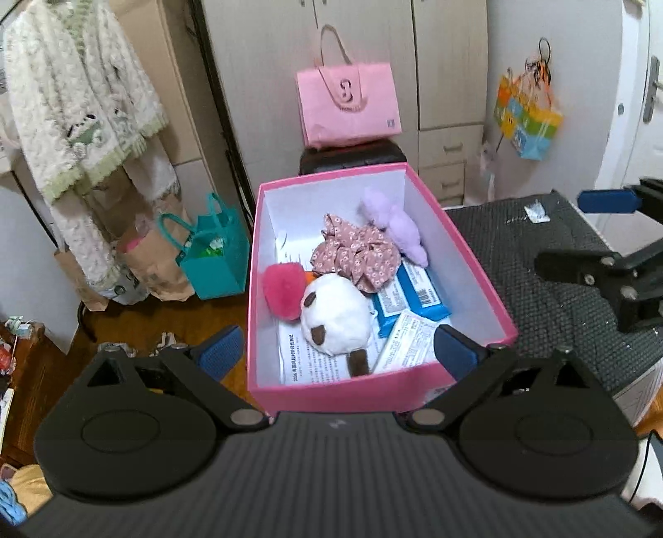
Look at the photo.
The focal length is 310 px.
Looking at this photo, what's the depth of the dark mat seen at <507, 238>? Reply in plain English. -> The range from the camera to the dark mat seen at <507, 238> is 438 mm.
Find the real distance, not the image one, between the blue wipes pack seen at <410, 292> and the surface at <386, 14>. Reply in plain English. -> Measured point to point, the blue wipes pack seen at <410, 292> and the surface at <386, 14> are 1002 mm apart.
Estimate the camera's range to the white plush seen at <334, 311>. Reply in plain English. -> The distance between the lens and the white plush seen at <334, 311> is 295 mm.
how far between the pink box seen at <477, 265> and the dark mat seen at <507, 238>
Reply in plain English. -> The segment joining the pink box seen at <477, 265> and the dark mat seen at <507, 238> has a length of 235 mm.
The white plush seen at <334, 311> and the lilac plush seen at <394, 224>: distance? Reply in plain English. -> The white plush seen at <334, 311> and the lilac plush seen at <394, 224> are 147 mm apart.
Say which is nearer to the lens: the pink tote seen at <348, 102> or the floral scrunchie seen at <354, 259>. Reply in plain English. -> In the comparison between the pink tote seen at <348, 102> and the floral scrunchie seen at <354, 259>, the closer to the camera is the floral scrunchie.
